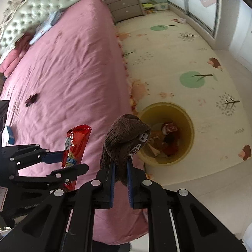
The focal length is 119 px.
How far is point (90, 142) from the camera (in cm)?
30.2
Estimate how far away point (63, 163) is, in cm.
15.9
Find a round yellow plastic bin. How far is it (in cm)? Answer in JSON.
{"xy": [188, 124], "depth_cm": 46.2}
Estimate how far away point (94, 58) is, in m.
0.371
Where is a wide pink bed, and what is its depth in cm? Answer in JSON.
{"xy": [66, 81], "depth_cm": 38.8}
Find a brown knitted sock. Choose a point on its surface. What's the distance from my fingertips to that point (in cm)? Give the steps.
Where the fingertips would meet: at (120, 162), depth ≈ 12.9 cm
Brown knitted sock: at (124, 141), depth ≈ 11.7 cm
Ahead = object depth - fingertip depth = 11.7 - 12.9 = -1.2 cm
Right of the fingertips ≈ 0.3 cm
Down from the fingertips ≈ -2.5 cm
Distance = √(ahead² + right² + down²) = √((-1.2)² + 0.3² + (-2.5)²) = 2.8 cm
